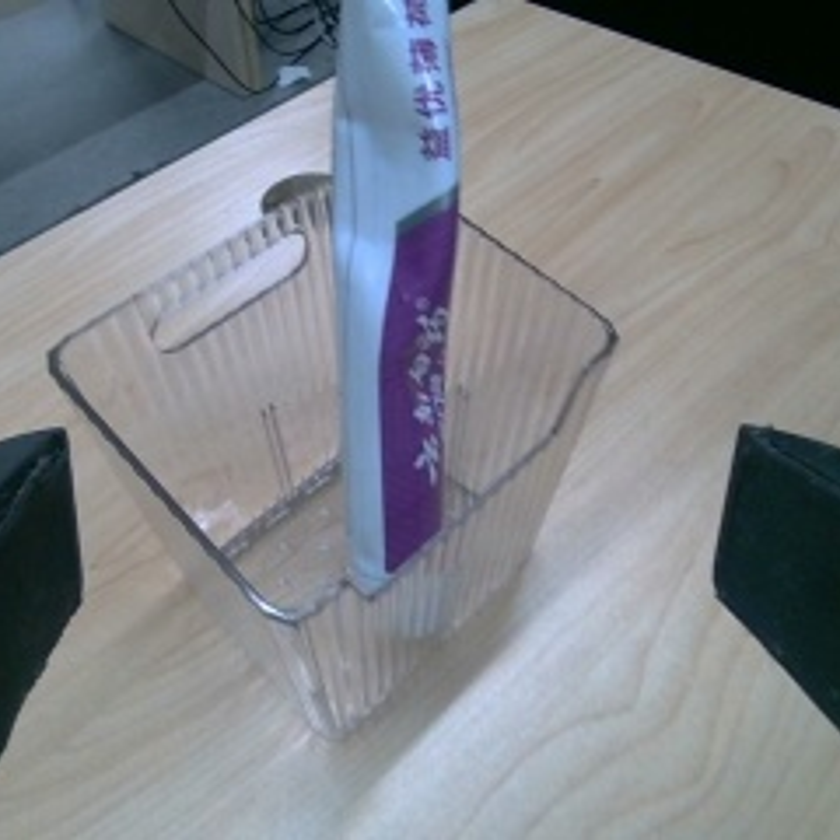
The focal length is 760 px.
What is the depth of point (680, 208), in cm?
36.9
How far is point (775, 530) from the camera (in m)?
0.08
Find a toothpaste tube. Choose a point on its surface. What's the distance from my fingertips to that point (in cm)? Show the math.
Where the fingertips would meet: at (380, 470), depth ≈ 11.4 cm
Toothpaste tube: at (393, 211), depth ≈ 19.7 cm
Forward = object depth - fingertip depth = 19.7 - 11.4 = 8.3 cm
Right of the fingertips ≈ 1.1 cm
Down from the fingertips ≈ -6.1 cm
Total distance = √(forward² + right² + down²) = √(8.3² + 1.1² + (-6.1)²) = 10.4 cm
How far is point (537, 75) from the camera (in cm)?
45.7
